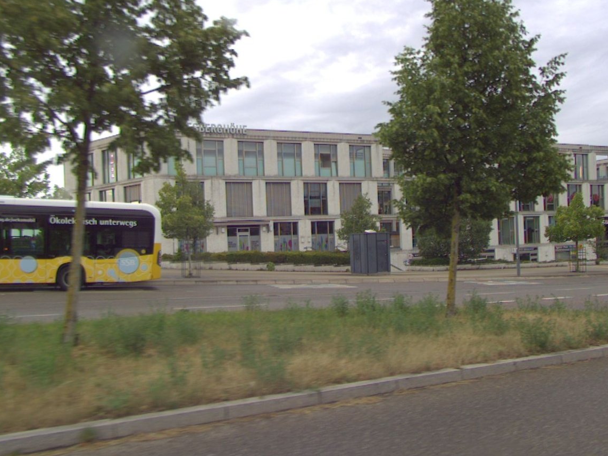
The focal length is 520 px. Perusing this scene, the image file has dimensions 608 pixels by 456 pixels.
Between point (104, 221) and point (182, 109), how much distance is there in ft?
48.8

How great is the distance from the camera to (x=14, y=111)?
20.6 feet

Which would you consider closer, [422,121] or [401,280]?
[422,121]

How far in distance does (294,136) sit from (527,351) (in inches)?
1944

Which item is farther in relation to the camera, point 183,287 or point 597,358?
point 183,287

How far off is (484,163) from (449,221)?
1256 millimetres

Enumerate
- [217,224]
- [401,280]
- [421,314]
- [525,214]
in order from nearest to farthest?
[421,314] < [401,280] < [217,224] < [525,214]

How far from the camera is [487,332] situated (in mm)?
7966

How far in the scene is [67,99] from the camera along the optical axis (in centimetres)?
582

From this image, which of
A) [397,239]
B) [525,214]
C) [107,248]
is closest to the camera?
[107,248]

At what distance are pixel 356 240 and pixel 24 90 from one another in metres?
30.2

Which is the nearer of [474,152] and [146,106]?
[146,106]

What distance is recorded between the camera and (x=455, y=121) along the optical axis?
997 cm

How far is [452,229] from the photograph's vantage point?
10400 mm

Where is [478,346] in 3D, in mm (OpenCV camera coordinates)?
(2178, 1421, 6618)

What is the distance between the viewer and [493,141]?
10302mm

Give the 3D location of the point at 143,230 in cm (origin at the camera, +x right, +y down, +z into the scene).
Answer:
(-641, 8, 2069)

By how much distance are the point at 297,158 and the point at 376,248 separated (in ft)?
74.1

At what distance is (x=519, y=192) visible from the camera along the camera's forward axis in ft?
34.0

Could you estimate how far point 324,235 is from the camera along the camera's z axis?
56278 millimetres

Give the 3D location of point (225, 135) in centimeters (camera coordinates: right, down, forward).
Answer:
(-777, -881, 5190)

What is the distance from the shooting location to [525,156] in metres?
10.2

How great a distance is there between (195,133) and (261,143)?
46707 millimetres
